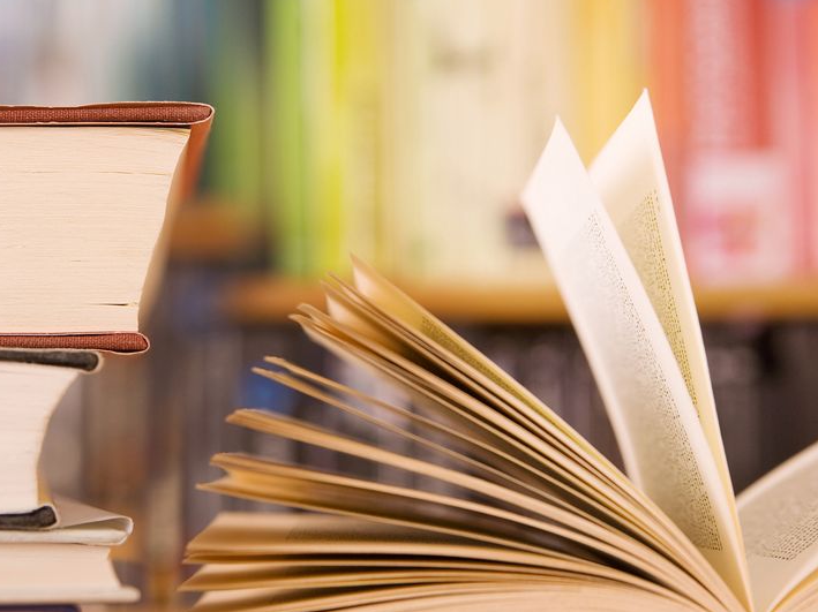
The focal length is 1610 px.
The depth at the fanned page @ <632, 357> is 0.415 m.
